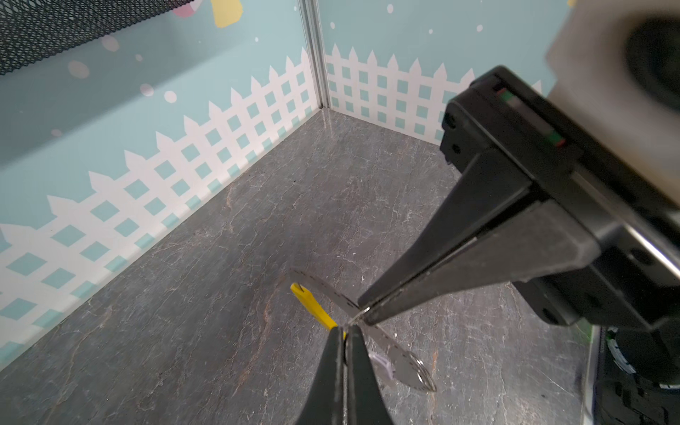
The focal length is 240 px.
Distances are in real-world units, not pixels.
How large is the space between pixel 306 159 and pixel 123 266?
0.452 m

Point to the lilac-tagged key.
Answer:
[403,362]

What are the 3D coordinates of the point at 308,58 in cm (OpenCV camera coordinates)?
(-10.4, -39.8, 68.7)

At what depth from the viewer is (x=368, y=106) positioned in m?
0.714

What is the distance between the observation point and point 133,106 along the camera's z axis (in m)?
0.421

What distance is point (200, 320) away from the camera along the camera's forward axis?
39.2cm

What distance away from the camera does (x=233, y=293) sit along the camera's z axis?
415 millimetres

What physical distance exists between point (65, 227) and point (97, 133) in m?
0.163

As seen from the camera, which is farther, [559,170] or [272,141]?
[272,141]

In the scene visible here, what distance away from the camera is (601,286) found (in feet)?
0.287

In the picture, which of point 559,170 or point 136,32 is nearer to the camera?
point 559,170

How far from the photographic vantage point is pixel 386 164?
22.62 inches

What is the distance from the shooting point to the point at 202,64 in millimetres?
482

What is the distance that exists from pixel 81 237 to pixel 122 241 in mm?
59

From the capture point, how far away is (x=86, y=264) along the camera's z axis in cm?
45.2

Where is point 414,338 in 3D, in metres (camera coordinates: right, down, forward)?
(0.102, 0.181, 0.347)

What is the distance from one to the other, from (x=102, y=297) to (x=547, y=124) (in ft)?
2.137

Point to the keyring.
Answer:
[312,305]

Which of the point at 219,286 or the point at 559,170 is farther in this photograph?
the point at 219,286
